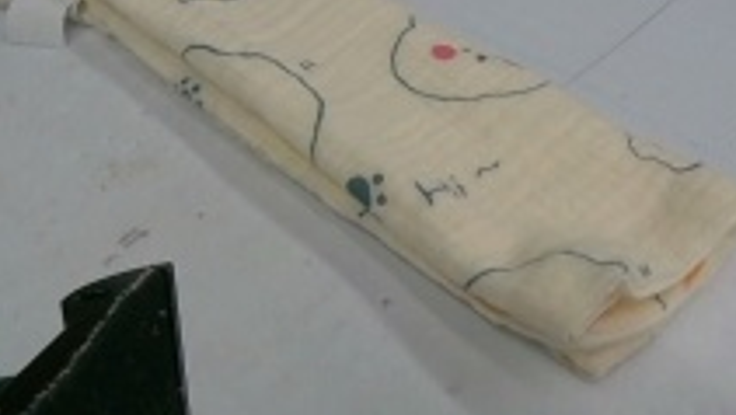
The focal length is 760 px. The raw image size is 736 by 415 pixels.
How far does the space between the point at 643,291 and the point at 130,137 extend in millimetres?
176

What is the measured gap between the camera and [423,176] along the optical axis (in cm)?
20.0

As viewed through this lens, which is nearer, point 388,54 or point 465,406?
point 465,406

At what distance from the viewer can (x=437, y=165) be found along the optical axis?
0.675 ft

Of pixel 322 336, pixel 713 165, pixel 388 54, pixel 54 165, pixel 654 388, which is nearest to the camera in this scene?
pixel 654 388

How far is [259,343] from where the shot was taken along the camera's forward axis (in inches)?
7.84

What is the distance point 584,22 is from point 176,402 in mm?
220

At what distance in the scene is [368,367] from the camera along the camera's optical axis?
18.9 cm

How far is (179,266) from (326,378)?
2.37 inches

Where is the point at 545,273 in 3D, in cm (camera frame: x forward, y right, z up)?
(16.8, 4.0, -1.5)

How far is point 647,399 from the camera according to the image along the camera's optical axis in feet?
0.564

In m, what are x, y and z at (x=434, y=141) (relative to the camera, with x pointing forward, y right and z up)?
(0.214, 0.019, 0.018)

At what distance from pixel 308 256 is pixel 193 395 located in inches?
1.99

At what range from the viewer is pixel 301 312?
8.01 inches

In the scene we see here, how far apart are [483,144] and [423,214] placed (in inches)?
1.28

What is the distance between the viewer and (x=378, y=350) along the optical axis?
192 millimetres

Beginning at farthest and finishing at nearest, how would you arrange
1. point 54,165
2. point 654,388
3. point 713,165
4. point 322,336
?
point 54,165, point 713,165, point 322,336, point 654,388

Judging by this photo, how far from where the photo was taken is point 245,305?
8.19 inches

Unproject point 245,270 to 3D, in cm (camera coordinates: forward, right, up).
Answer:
(21.6, -3.4, -1.8)

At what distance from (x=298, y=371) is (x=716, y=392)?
10.1cm

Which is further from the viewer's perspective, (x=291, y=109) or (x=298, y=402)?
(x=291, y=109)

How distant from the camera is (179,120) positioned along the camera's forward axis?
0.267 m
